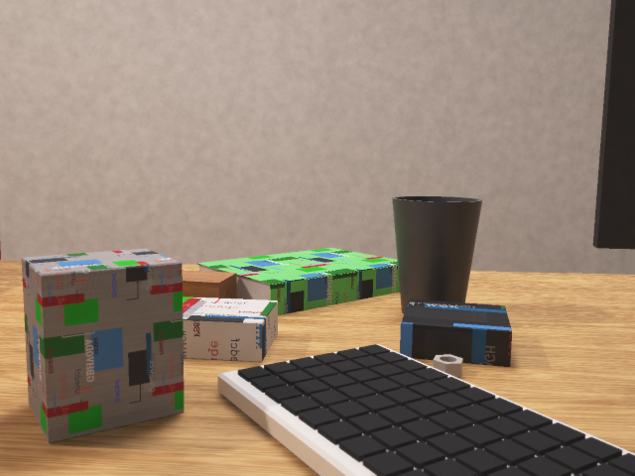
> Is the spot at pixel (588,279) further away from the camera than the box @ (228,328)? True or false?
true
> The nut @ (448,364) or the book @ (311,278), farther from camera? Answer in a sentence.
Comparing the nut @ (448,364) with the book @ (311,278), the object at greater depth is the book.
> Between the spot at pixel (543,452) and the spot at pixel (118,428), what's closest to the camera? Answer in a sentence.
Of the spot at pixel (543,452) and the spot at pixel (118,428), the lower depth value goes to the spot at pixel (543,452).
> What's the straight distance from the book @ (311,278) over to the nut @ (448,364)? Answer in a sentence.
The estimated distance from the nut @ (448,364) to the book @ (311,278) is 21.4 cm.
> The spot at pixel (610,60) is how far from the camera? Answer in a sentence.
Along the camera's viewing axis, the spot at pixel (610,60) is 40.8 cm out.
